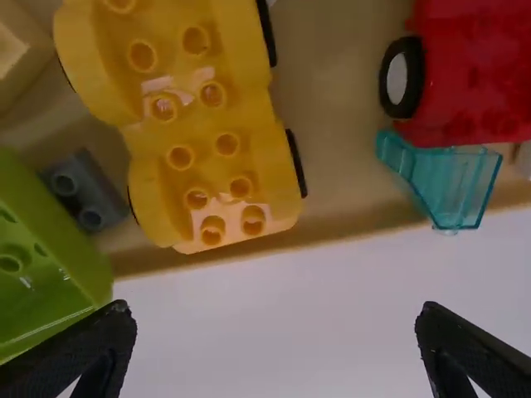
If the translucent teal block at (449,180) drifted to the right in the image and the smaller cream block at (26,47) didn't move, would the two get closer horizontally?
no
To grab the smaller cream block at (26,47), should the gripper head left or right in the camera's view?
left
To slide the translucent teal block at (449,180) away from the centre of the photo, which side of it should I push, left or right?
left
